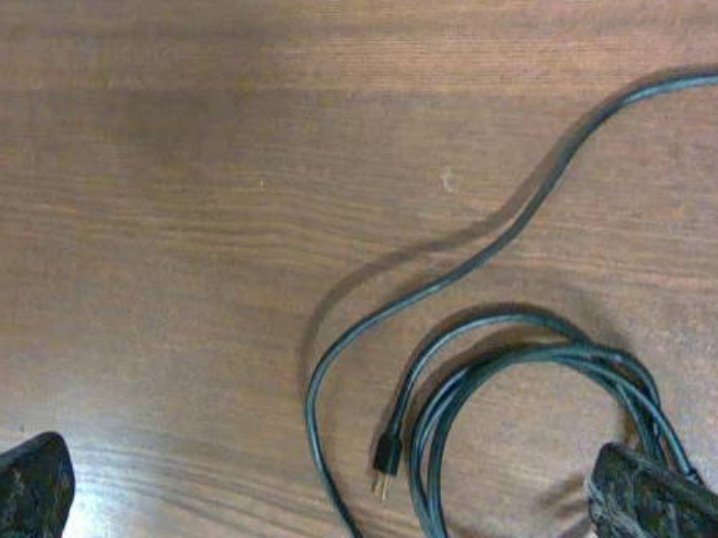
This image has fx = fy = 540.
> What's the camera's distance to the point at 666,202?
27.5cm
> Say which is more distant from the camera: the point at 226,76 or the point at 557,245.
the point at 226,76
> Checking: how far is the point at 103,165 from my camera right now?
35.5cm
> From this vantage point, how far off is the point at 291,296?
31.8cm
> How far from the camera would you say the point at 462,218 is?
29.8cm
